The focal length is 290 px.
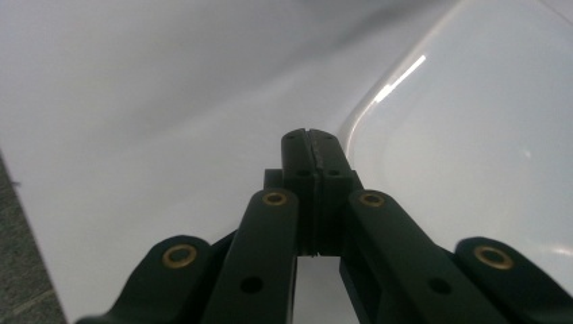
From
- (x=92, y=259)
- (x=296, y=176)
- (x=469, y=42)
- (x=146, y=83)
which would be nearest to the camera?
(x=296, y=176)

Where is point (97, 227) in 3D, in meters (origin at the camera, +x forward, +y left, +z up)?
(0.136, 0.088, -0.031)

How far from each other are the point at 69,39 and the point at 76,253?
0.11 meters

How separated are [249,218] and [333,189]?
0.03 metres

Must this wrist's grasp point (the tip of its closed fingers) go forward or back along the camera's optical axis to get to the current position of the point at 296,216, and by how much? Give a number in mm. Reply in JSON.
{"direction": "back", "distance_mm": 38}

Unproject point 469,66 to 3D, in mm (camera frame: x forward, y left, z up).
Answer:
(186, -117, 61)

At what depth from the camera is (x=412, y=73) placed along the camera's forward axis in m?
0.18

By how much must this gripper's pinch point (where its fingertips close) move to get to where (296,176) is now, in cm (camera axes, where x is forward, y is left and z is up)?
(-2.3, 0.7, -0.2)

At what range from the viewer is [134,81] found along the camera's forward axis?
0.15m

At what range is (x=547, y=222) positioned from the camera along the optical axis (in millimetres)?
171

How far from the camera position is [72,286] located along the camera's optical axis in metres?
0.13

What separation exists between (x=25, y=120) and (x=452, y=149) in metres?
0.23

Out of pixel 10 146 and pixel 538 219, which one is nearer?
pixel 10 146

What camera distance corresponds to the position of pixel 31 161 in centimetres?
14.0

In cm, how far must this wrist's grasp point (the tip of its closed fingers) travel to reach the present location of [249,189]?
5.0

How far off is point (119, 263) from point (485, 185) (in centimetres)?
19.9

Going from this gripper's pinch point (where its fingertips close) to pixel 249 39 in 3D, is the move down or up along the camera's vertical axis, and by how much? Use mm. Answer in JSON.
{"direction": "up", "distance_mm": 72}

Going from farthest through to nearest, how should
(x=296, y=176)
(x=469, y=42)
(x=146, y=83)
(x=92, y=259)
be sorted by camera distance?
(x=469, y=42) → (x=146, y=83) → (x=92, y=259) → (x=296, y=176)

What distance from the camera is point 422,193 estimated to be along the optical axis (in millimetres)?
163

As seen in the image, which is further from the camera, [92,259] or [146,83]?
[146,83]

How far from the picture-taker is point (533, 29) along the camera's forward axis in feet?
0.66

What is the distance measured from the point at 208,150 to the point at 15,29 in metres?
0.12

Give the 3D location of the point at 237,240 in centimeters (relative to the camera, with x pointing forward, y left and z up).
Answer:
(6.5, 1.1, -1.7)

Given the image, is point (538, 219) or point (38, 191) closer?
point (38, 191)

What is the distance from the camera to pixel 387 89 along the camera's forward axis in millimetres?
173

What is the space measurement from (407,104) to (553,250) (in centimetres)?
11.8

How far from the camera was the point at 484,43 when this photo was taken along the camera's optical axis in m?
0.19
